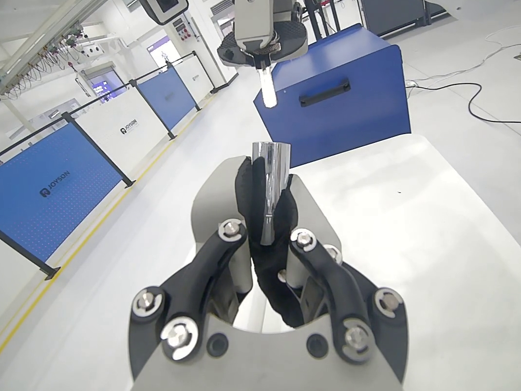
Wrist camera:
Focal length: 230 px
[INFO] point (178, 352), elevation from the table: 31.8 centimetres
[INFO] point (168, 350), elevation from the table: 31.8 centimetres
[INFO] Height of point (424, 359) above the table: 0.0 centimetres
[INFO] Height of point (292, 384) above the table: 30.4 centimetres
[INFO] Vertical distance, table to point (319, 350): 30.0 centimetres
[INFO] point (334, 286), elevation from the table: 30.0 centimetres
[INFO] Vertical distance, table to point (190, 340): 31.7 centimetres
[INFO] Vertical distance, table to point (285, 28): 36.6 centimetres
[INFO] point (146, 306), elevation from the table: 32.2 centimetres
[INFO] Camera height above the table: 36.8 centimetres
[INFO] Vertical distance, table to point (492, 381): 0.0 centimetres
